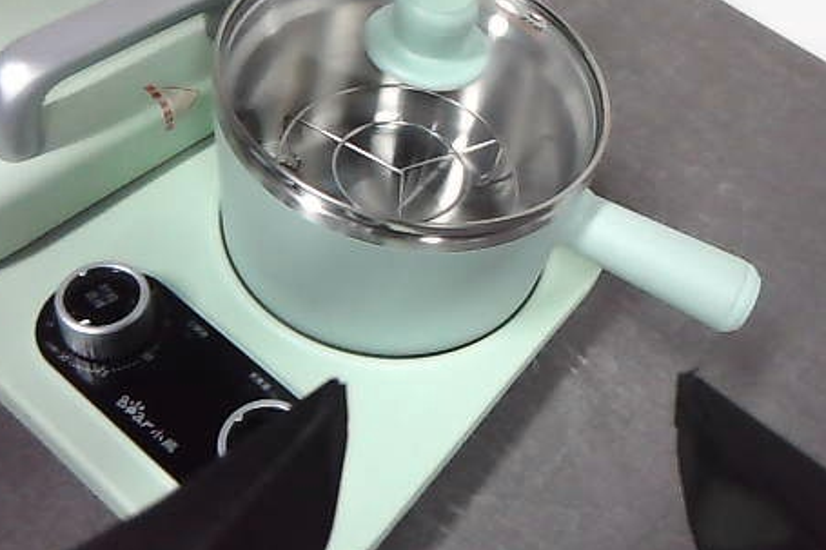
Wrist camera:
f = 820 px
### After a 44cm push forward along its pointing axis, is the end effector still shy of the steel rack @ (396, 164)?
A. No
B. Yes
A. No

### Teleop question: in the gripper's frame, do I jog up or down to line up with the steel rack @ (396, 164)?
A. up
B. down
B. down

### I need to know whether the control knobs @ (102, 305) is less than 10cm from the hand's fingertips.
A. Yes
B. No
B. No

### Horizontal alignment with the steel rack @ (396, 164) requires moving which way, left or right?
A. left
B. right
A. left

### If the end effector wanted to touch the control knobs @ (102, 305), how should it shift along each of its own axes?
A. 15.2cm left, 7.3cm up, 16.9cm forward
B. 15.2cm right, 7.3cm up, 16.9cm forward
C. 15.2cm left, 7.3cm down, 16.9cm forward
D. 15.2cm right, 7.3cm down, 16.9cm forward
C. 15.2cm left, 7.3cm down, 16.9cm forward

